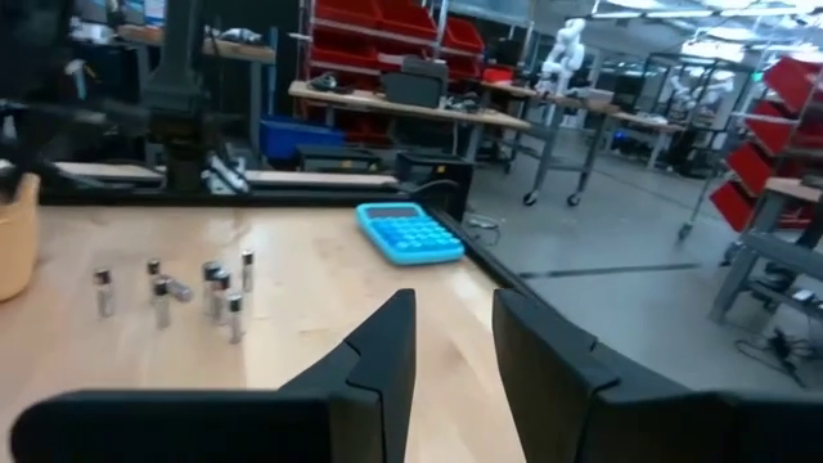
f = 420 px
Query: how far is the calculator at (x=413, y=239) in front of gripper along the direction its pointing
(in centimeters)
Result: 41.1
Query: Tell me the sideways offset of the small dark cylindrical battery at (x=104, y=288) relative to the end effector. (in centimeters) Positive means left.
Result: 27.0
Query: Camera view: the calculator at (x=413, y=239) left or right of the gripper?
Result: left
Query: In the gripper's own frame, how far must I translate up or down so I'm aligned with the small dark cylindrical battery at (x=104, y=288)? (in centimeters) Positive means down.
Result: 11.0
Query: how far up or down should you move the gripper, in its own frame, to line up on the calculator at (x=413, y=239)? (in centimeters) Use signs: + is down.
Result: 14.4
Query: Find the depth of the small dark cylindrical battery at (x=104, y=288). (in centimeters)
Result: 34.7
